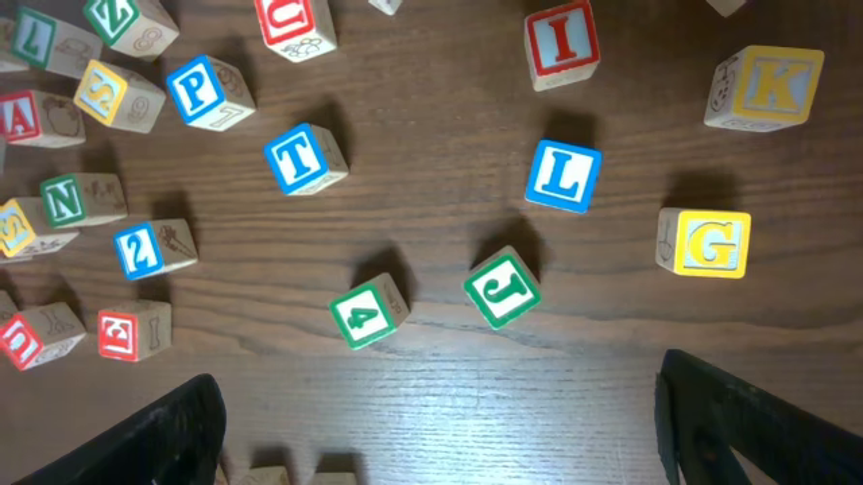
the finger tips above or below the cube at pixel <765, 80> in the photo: below
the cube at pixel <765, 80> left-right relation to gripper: right
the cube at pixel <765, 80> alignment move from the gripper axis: right: 14 centimetres / up: 6 centimetres
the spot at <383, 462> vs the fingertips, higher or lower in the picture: lower
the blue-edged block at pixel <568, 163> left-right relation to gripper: right
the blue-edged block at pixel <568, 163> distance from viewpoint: 21 centimetres
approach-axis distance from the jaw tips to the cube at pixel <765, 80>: 13 centimetres
